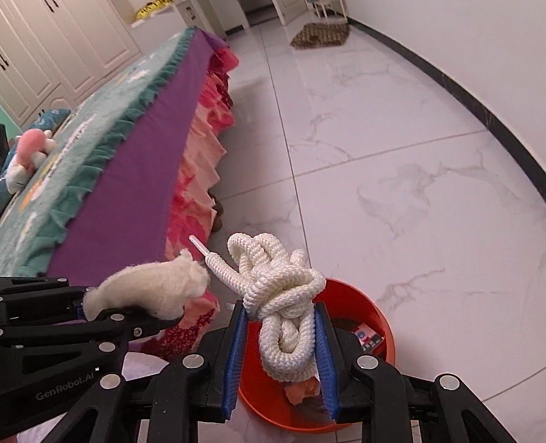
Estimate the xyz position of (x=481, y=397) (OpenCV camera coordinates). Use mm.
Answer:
(446, 365, 370)

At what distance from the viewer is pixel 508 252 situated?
525 millimetres

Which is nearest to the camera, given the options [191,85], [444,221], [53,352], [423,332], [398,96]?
[53,352]

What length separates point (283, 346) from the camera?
104 mm

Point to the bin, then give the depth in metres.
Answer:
[380,322], 0.312 metres

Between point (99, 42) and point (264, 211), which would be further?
point (99, 42)

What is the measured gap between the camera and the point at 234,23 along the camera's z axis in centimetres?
285.9

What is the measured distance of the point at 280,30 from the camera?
7.663 ft

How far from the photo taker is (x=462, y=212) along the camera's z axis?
2.108ft

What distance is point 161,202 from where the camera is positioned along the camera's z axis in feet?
1.619

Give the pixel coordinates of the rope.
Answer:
[284, 300]

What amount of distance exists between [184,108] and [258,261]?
0.707 m

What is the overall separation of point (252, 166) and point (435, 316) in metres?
0.799

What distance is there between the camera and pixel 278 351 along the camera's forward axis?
0.098 meters

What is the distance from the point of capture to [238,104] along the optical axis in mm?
1431

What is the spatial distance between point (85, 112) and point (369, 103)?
1.098 meters

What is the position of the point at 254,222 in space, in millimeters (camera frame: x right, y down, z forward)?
(-57, 3, 867)

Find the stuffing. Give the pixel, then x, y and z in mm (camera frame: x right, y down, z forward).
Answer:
(152, 284), at (-62, 32, 130)

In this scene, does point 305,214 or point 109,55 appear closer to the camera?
point 305,214

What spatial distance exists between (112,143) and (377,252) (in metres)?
0.643
